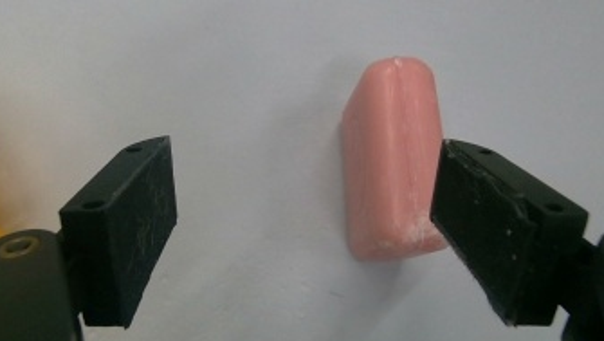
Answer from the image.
Which one is farther, camera-wise: the spot at pixel (123, 177) or the spot at pixel (422, 22)? Answer in a sentence. -> The spot at pixel (422, 22), it's more distant.
Seen from the camera, which is farther off, the spot at pixel (294, 15) or the spot at pixel (359, 184)? Tell me briefly. -> The spot at pixel (294, 15).
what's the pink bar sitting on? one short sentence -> The pink bar is sitting on a plain light grey surface.
Depth check: which is nearer the camera, the block at (392, 157) or the spot at pixel (404, 11)? Answer in a sentence. -> That would be the block at (392, 157).
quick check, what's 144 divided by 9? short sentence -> 144 divided by 9 is 16.
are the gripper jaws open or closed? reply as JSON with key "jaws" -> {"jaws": "open"}
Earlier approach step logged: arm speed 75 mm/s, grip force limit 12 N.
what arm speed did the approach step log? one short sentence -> The approach step logged an arm speed of 75 mm/s.
Please report the distance between the lens and the spot at pixel (231, 226). A rough figure will do. Tell me briefly. -> Roughly 182mm.
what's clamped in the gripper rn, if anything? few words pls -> Nothing clamped
